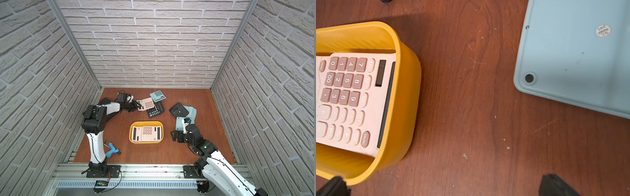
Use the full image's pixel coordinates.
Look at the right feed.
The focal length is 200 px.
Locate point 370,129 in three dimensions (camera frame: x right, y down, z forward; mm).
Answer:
(-125, 35, 233)

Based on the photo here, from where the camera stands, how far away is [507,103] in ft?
0.716

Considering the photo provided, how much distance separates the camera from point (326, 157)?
23.7 cm

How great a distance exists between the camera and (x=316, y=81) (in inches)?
10.63

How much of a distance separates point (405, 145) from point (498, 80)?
4.84 inches

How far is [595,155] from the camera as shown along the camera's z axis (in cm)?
19.1

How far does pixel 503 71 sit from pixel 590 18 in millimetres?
87

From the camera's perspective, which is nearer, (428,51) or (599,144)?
(599,144)

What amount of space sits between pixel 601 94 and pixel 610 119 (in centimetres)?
3.3

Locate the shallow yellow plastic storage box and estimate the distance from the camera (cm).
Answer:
[342,28], 22.4 cm

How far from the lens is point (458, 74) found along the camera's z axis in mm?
240

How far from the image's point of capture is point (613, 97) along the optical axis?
0.167m

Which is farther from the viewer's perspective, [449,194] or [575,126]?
[449,194]

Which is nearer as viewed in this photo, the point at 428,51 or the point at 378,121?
the point at 378,121

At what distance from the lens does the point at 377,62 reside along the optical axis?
0.802 feet

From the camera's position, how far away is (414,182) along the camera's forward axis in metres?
0.238

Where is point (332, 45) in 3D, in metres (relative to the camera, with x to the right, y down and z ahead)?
(-0.212, -0.072, 0.270)

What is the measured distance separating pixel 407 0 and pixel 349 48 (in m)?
0.110
